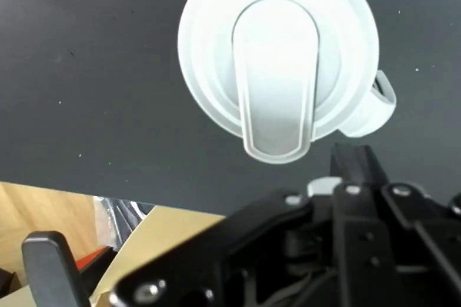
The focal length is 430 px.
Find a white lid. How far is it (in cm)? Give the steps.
Position in the image: (277, 39)
Opposite edges: (186, 81), (371, 12)
Apparent span = √((371 - 186)² + (81 - 12)²) = 197 px
Actual span ≈ 8.5 cm
Distance = focal length × actual span / apparent span = 430 × 8.5 / 197 = 18.6 cm
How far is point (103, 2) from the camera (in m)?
0.422
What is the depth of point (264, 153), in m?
0.189
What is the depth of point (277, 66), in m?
0.183
